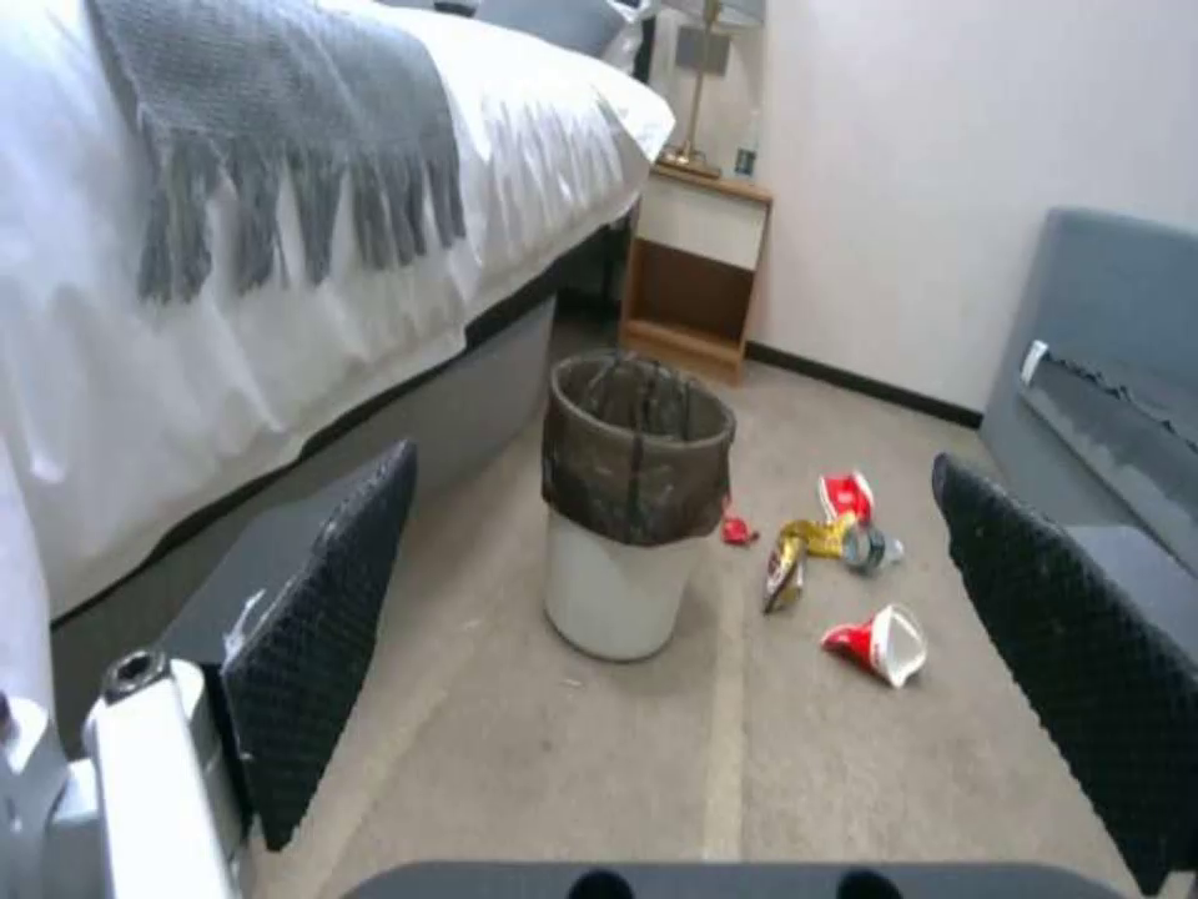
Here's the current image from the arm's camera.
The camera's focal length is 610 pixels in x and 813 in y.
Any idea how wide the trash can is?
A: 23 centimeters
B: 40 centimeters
A
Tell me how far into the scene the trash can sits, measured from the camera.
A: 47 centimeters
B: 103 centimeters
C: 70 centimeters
C
